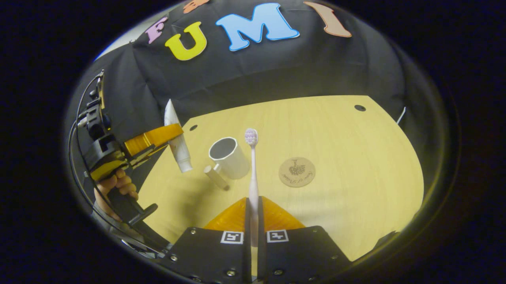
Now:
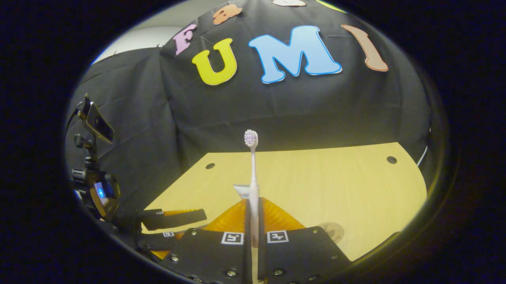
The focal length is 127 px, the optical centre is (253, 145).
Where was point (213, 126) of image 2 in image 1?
[191, 95]
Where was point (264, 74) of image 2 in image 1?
[231, 44]
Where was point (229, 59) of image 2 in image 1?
[199, 37]
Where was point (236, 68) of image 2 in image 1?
[206, 43]
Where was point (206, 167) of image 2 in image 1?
[190, 129]
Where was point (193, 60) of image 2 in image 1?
[165, 44]
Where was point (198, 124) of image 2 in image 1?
[177, 96]
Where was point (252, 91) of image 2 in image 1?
[222, 59]
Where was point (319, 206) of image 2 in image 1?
[285, 141]
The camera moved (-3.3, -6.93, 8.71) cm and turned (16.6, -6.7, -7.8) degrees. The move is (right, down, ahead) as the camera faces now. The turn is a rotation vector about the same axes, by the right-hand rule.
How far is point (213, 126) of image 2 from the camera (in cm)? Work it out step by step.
In image 1: (191, 95)
Lens distortion: too large to triangulate
Depth ≈ 75.3 cm
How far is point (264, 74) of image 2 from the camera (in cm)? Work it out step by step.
In image 1: (231, 44)
Lens distortion: too large to triangulate
Depth ≈ 48.9 cm
